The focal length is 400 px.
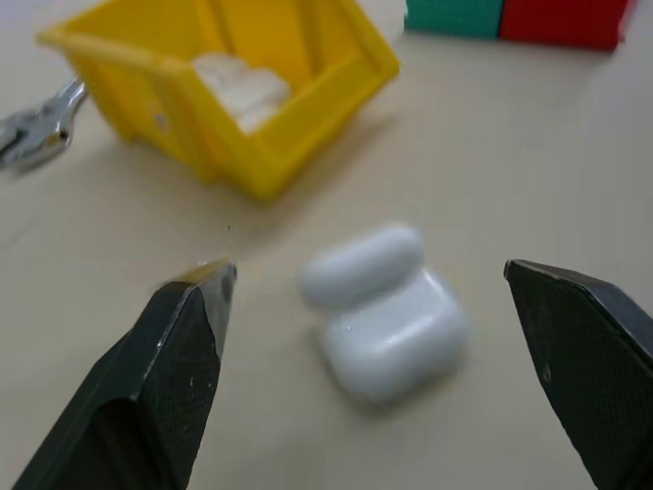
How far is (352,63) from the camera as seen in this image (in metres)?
0.224

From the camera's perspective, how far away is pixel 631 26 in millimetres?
286

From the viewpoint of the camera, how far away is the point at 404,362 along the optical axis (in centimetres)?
12.9

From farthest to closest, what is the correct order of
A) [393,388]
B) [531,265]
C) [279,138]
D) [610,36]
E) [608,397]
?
1. [610,36]
2. [279,138]
3. [393,388]
4. [531,265]
5. [608,397]

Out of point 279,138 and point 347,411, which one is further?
point 279,138

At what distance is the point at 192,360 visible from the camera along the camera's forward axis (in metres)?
0.070

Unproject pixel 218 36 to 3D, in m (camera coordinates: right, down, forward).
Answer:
(-0.077, -0.156, 0.291)

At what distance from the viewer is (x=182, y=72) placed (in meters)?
0.177

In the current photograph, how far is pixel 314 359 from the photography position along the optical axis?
15.1 cm

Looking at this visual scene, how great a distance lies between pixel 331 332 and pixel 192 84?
0.125m

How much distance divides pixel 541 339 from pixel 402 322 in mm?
59

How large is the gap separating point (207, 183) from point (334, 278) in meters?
0.127

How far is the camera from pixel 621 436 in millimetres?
62

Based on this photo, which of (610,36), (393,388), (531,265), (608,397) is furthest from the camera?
(610,36)

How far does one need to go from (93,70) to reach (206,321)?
234 mm

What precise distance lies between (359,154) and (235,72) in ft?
0.379

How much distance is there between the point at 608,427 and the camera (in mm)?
65

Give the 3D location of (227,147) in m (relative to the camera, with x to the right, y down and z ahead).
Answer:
(-0.046, -0.048, 0.187)

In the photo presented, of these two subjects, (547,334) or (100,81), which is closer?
(547,334)

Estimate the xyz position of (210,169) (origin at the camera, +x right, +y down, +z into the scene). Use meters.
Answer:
(-0.065, -0.045, 0.228)

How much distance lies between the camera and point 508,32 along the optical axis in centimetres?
29.6
